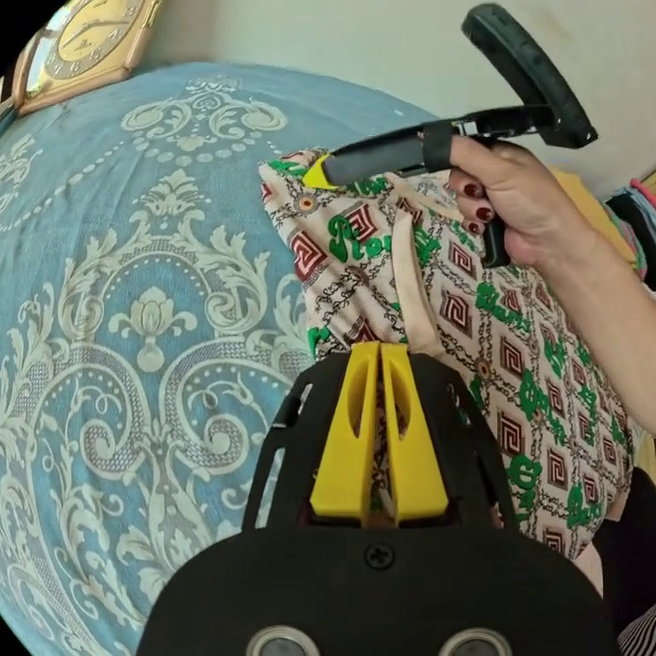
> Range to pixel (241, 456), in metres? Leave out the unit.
0.198
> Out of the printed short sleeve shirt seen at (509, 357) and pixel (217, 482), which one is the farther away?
printed short sleeve shirt seen at (509, 357)
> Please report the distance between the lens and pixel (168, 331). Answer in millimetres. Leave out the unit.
228
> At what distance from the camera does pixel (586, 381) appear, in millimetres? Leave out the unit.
380
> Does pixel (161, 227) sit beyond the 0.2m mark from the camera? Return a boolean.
True
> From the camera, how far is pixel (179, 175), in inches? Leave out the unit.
12.5
